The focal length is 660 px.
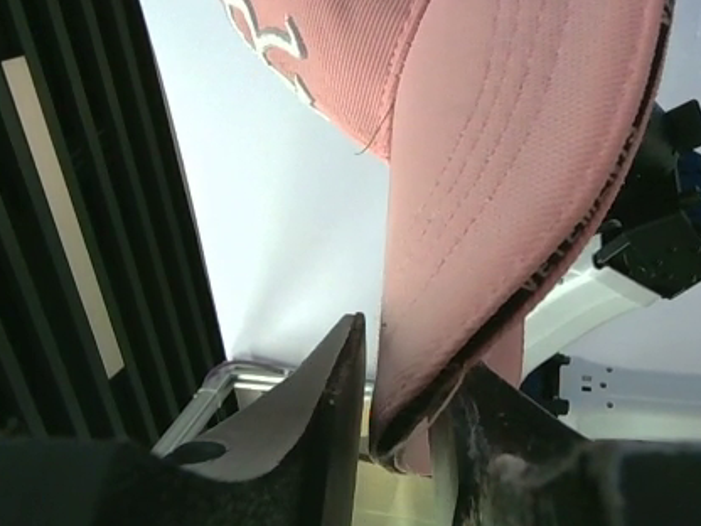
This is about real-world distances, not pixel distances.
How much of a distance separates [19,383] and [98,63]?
1.153 meters

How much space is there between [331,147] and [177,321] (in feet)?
7.134

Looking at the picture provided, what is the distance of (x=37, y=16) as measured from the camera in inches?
87.29

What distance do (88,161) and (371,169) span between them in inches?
71.59

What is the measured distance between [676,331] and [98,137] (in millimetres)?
2169

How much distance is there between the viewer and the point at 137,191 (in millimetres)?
2654

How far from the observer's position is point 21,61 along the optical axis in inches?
84.04

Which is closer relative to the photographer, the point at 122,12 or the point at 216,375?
the point at 216,375

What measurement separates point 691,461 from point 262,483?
0.027 metres

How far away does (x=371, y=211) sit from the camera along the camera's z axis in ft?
3.089

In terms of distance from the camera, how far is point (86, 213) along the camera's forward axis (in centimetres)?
242.8

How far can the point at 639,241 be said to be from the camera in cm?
37.4

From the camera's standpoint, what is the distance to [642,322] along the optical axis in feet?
2.870

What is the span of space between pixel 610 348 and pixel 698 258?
0.576 metres

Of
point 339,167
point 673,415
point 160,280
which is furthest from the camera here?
point 160,280

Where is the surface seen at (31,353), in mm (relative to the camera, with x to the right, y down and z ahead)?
(-1040, 293, 2240)

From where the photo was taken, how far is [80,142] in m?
2.398

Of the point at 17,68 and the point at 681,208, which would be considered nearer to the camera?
the point at 681,208

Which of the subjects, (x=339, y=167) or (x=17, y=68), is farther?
(x=17, y=68)

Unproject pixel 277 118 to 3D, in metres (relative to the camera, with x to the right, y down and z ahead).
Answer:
(-0.102, -0.202, 0.926)

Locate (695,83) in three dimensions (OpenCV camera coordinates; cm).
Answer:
(38.9, -20.2, 70.7)

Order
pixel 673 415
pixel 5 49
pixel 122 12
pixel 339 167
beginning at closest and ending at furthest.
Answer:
pixel 673 415
pixel 339 167
pixel 5 49
pixel 122 12

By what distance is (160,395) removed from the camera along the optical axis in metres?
2.838
